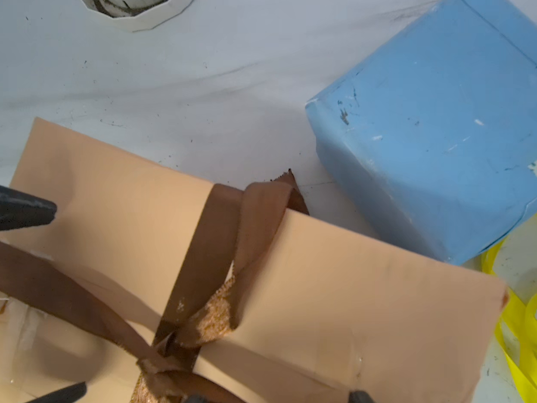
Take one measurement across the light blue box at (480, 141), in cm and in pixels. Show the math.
Real span ≈ 13.4 cm
Edge pixels: (398, 33), (534, 213)
Apparent span = √((534 - 398)² + (213 - 33)²) = 226 px
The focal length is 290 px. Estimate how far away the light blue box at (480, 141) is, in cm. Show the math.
Distance from the camera = focal length × real span / apparent span = 290 × 13.4 / 226 = 17.2 cm
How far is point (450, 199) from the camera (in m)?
0.169
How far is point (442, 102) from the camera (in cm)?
17.8
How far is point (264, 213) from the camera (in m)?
0.126
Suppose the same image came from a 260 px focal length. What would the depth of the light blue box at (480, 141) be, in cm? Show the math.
Distance from the camera = focal length × real span / apparent span = 260 × 13.4 / 226 = 15.4 cm
